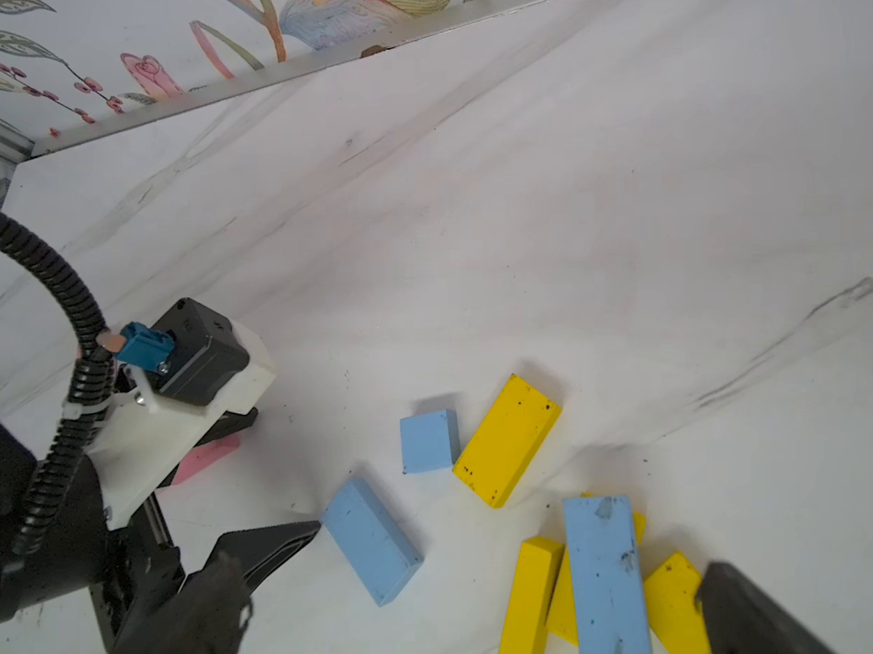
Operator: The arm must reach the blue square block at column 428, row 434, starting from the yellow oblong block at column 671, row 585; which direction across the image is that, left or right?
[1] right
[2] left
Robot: 2
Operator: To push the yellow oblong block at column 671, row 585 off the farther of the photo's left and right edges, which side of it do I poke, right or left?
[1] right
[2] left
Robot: 1
